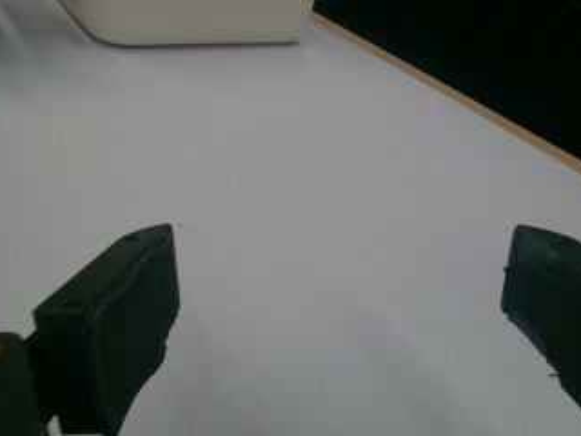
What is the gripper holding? Nothing, it's empty.
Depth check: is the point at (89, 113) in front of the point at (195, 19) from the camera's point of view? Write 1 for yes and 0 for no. 1
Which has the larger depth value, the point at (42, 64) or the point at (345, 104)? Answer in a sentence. Comparing the point at (345, 104) and the point at (42, 64), the more distant object is the point at (345, 104).
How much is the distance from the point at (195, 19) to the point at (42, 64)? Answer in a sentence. The 3D distance between the point at (195, 19) and the point at (42, 64) comes to 13.8 centimetres.
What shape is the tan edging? It is a long, narrow, straight strip.
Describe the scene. Two dark gripper fingers are spread apart over a plain, pale surface. Part of an off-white object with a rounded corner shows at the top, and a tan edge borders a very dark area at the upper right.
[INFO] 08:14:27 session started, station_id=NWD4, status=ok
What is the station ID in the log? The station ID is NWD4.
